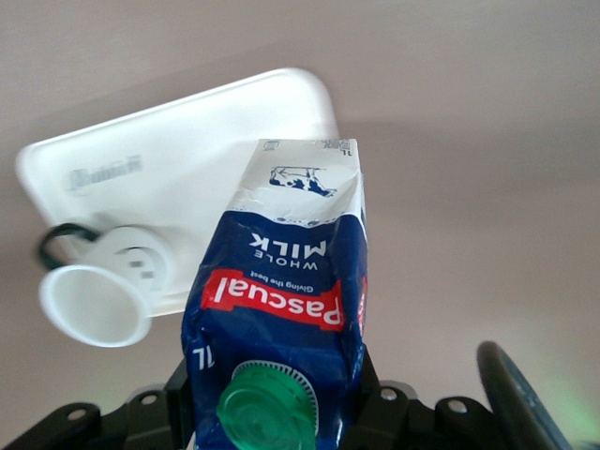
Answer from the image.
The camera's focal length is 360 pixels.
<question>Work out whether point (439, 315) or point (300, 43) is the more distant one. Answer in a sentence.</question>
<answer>Point (439, 315) is the farther one.</answer>
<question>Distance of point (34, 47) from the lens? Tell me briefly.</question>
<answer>Approximately 31.7 centimeters.</answer>
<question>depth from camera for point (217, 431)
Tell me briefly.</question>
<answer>12.1 centimeters.</answer>
